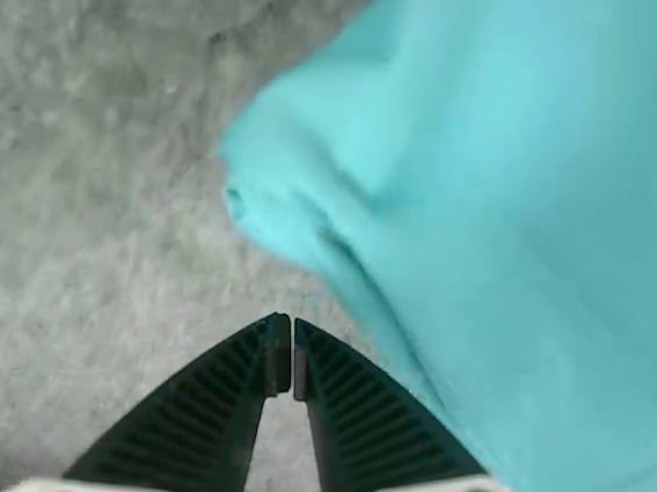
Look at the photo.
Given 7.3 centimeters, is point (x=92, y=283) nearer the camera than that?
(a) Yes
(b) No
=> b
Which is further off, point (x=194, y=481) or point (x=264, y=380)?
(a) point (x=264, y=380)
(b) point (x=194, y=481)
=> a
What distance separates point (x=280, y=338) from the camera?
(a) 7 centimeters
(b) 12 centimeters
=> b
How far away does point (x=312, y=376) sit from the point where this was shot?
(a) 16 centimeters
(b) 11 centimeters
=> b
Point (x=124, y=252) is how far from the camera?
(a) 8 centimeters
(b) 16 centimeters
=> b
depth of point (x=42, y=267)
(a) 16 centimeters
(b) 8 centimeters
=> a
